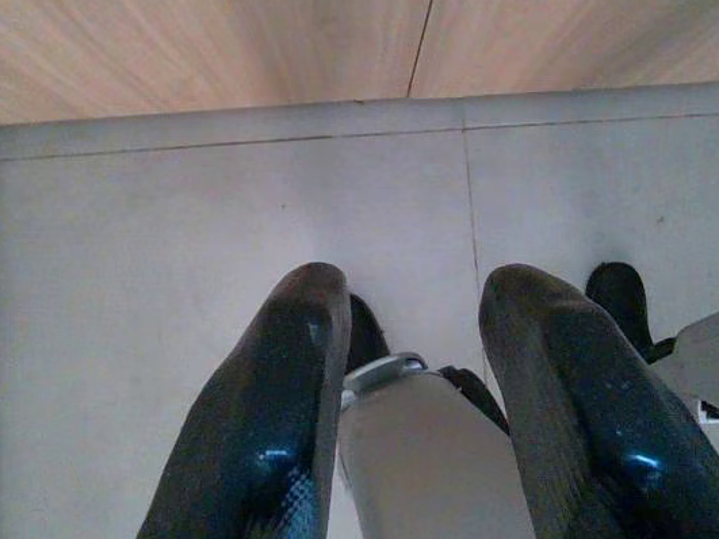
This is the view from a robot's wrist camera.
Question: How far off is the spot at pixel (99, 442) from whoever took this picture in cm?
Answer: The spot at pixel (99, 442) lies at roughly 65.6 cm from the camera.

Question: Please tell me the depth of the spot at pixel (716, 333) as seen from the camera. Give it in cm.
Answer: The range from the camera to the spot at pixel (716, 333) is 42.3 cm.

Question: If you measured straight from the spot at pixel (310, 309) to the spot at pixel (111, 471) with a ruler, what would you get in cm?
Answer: A straight line from the spot at pixel (310, 309) to the spot at pixel (111, 471) would be 68.5 cm long.

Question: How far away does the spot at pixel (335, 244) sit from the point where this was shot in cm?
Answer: The camera sees the spot at pixel (335, 244) at a depth of 65.8 cm.

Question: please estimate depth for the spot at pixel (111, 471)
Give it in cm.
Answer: In camera coordinates, the spot at pixel (111, 471) has a depth of 65.7 cm.

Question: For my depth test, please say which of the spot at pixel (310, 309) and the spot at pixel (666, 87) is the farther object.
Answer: Between the spot at pixel (310, 309) and the spot at pixel (666, 87), the greater distance from the camera belongs to the spot at pixel (666, 87).

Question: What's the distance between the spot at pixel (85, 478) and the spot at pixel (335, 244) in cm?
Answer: A string stretched from the spot at pixel (85, 478) to the spot at pixel (335, 244) would measure 39.5 cm.

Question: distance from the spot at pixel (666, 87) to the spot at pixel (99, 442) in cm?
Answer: The spot at pixel (99, 442) lies at a distance from the spot at pixel (666, 87) of about 80.9 cm.

